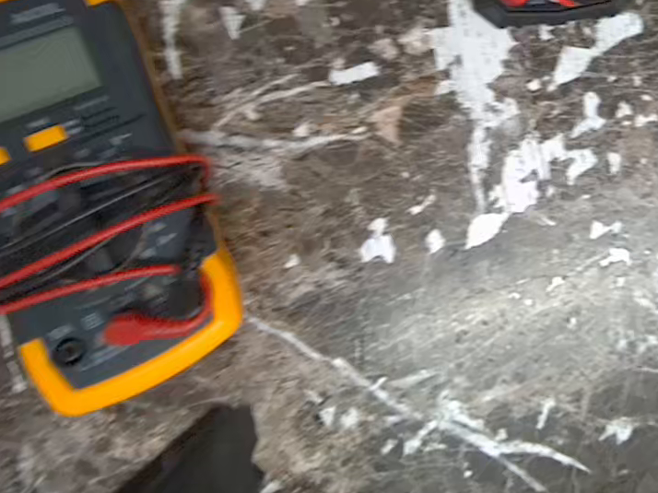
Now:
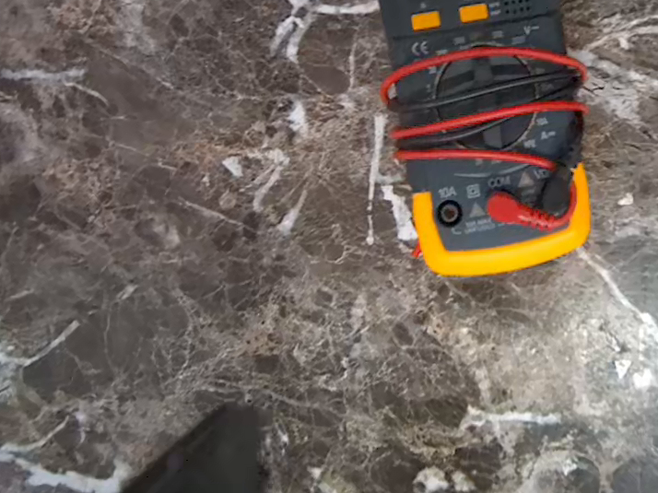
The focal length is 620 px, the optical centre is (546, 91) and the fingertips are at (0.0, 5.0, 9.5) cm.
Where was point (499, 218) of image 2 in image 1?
[124, 341]
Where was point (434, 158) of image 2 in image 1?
[35, 303]
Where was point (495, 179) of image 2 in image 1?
[116, 300]
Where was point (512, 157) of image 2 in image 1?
[129, 274]
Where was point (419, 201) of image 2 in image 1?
[28, 351]
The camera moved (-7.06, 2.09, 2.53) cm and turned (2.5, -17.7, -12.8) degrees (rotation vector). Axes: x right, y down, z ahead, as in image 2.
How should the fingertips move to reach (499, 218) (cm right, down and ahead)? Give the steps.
In image 1: (124, 341)
Lens distortion: small
Corrected for the turn = (124, 341) rotated by (-2.5, 17.7, 12.8) degrees = (318, 266)
Disparity in x = 318 − 499 = -181 px
Pixels from centre = 318 − 546 = -228 px
Depth = (focal length × move right − pixels from centre × move ahead) / disparity = (620 × (-7.06) − (-228) × 2.53) / (-181) = (-4377.2 − (-576.84)) / (-181) = -3800.36 / (-181) = 21.0 cm
Right of the camera ≈ -1.6 cm
Down from the camera ≈ 4.0 cm
Offset = (right, down, depth) − fingertips = (-1.6, 4.0, 21.0) − (0.0, 5.0, 9.5) = (-1.6, -1.0, 11.5) cm
Between the fingers? no
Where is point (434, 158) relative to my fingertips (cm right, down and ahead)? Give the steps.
In image 1: (35, 303)
Lens distortion: small
Corrected for the turn = (35, 303) rotated by (-2.5, 17.7, 12.8) degrees = (265, 213)
Disparity in x = 265 − 434 = -169 px
Pixels from centre = 265 − 546 = -281 px
Depth = (focal length × move right − pixels from centre × move ahead) / disparity = (620 × (-7.06) − (-281) × 2.53) / (-169) = (-4377.2 − (-710.93)) / (-169) = -3666.27 / (-169) = 21.7 cm
Right of the camera = (x − centre x) × depth / focal length = (434 − 546) × 21.7 / 620 = -3.9 cm
Down from the camera = (y − centre y) × depth / focal length = (158 − 91) × 21.7 / 620 = 2.3 cm
Offset = (right, down, depth) − fingertips = (-3.9, 2.3, 21.7) − (0.0, 5.0, 9.5) = (-3.9, -2.7, 12.2) cm
Between the fingers? no
